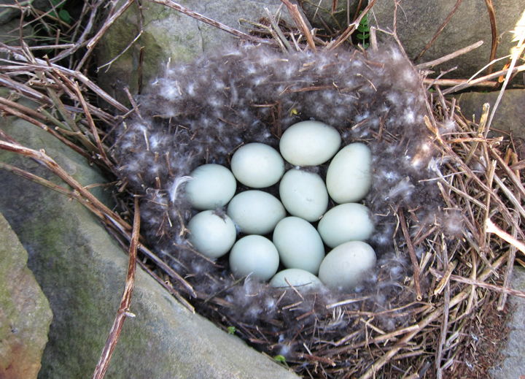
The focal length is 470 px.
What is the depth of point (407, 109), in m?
0.42
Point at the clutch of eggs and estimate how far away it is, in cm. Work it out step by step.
Pixel: (293, 201)
Opposite edges: (191, 203), (367, 212)
Size in pixels = √((367 - 191)² + (212 - 203)²) = 176 px
Physical size ≈ 17.0 cm
Distance from the camera = focal length × physical size / size in pixels = 470 × 17.0 / 176 = 45.4 cm
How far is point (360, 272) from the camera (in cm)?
41.2
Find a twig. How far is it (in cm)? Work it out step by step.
Pixel: (411, 254)
Opposite edges: (399, 207), (420, 300)
Size in pixels = √((420 - 399)² + (300 - 207)²) = 95 px
Physical size ≈ 8.0 cm
Distance from the camera = focal length × physical size / size in pixels = 470 × 8.0 / 95 = 39.6 cm
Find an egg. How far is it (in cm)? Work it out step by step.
Pixel: (309, 143)
Opposite edges: (279, 147), (340, 139)
Size in pixels = √((340 - 279)² + (147 - 139)²) = 62 px
Physical size ≈ 6.0 cm
Distance from the camera = focal length × physical size / size in pixels = 470 × 6.0 / 62 = 45.5 cm
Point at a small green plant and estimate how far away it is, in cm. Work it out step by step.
Pixel: (363, 31)
Opposite edges: (362, 11), (364, 48)
Size in pixels = √((364 - 362)² + (48 - 11)²) = 37 px
Physical size ≈ 3.8 cm
Distance from the camera = focal length × physical size / size in pixels = 470 × 3.8 / 37 = 48.3 cm
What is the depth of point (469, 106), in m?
0.46
